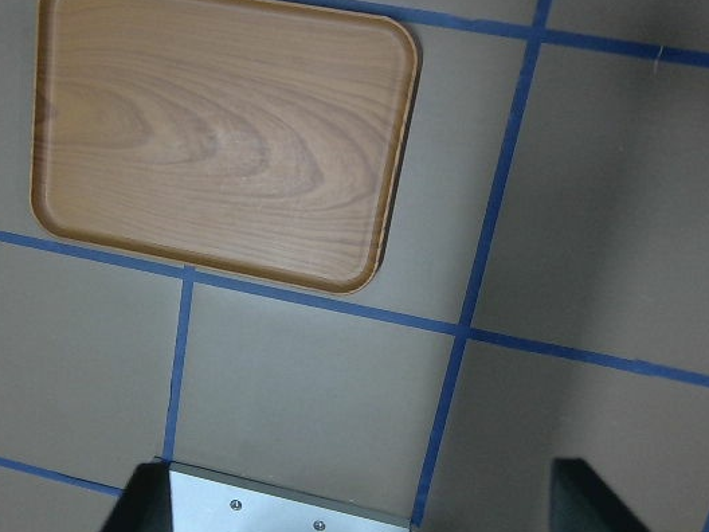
fingertips to the tray @ (218, 129)	39.1 cm.
